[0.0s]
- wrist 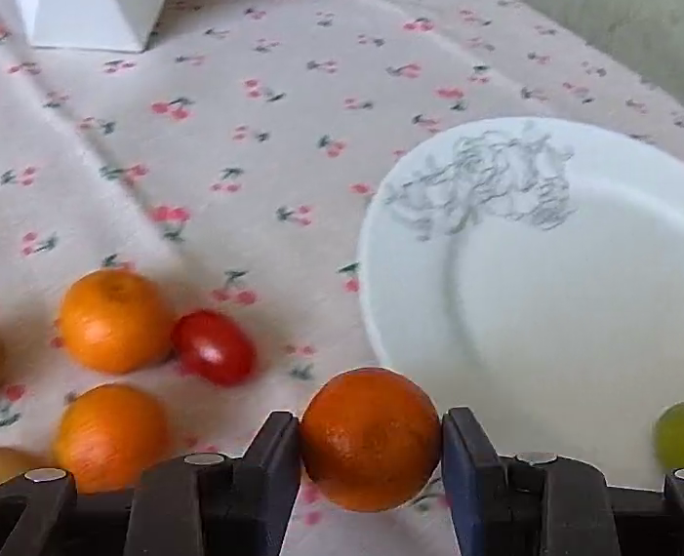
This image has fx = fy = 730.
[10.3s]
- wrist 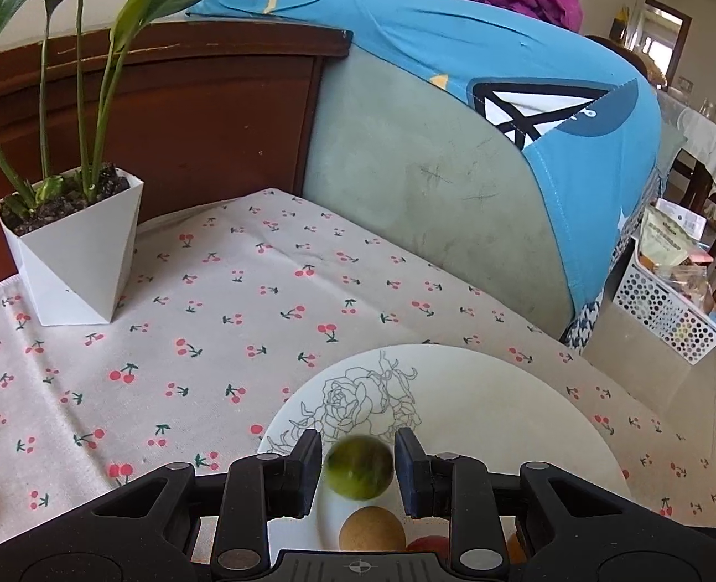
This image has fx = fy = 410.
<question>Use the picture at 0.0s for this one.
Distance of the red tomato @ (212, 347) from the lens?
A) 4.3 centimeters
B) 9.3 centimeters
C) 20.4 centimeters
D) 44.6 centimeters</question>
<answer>C)</answer>
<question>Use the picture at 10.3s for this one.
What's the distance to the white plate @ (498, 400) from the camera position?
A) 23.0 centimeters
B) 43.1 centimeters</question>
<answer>A)</answer>
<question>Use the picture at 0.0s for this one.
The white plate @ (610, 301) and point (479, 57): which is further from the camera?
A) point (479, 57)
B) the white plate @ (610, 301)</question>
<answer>A)</answer>
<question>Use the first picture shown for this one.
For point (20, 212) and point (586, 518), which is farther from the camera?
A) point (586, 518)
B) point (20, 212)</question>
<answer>B)</answer>
